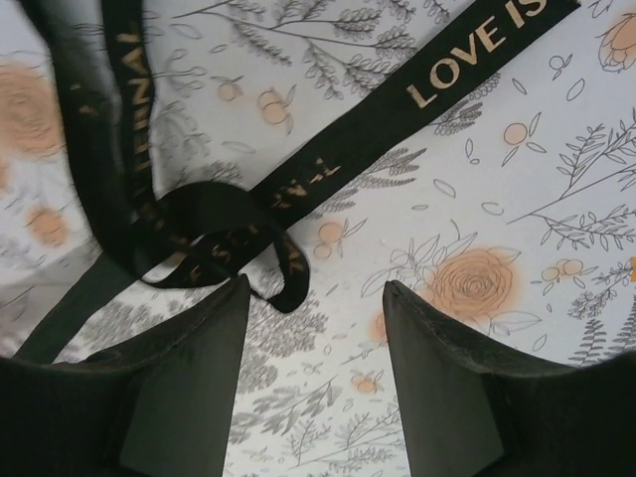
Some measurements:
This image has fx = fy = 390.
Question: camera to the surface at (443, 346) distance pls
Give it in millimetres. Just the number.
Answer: 82

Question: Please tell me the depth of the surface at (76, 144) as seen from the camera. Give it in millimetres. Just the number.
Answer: 164

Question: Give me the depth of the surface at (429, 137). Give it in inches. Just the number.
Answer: 6.4

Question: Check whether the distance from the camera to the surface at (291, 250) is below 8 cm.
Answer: no

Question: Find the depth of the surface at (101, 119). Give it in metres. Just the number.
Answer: 0.160

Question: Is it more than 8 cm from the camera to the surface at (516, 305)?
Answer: yes

